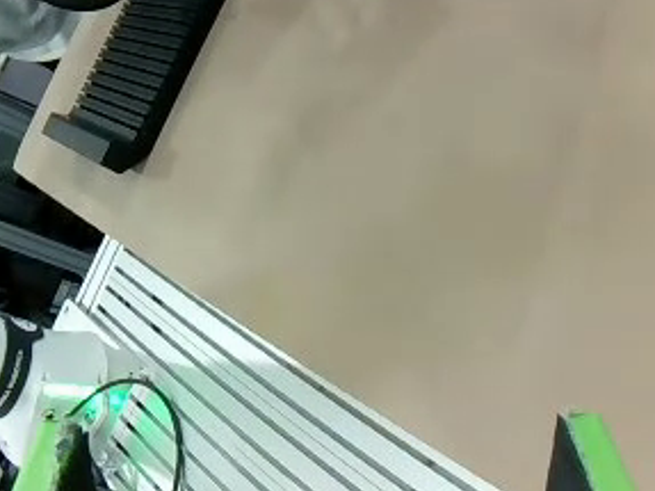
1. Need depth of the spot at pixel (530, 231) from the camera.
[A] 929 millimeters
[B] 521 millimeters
B
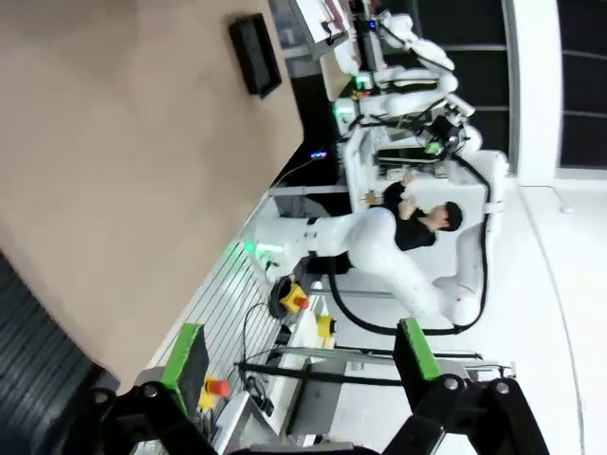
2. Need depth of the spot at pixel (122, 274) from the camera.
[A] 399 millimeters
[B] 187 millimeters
A
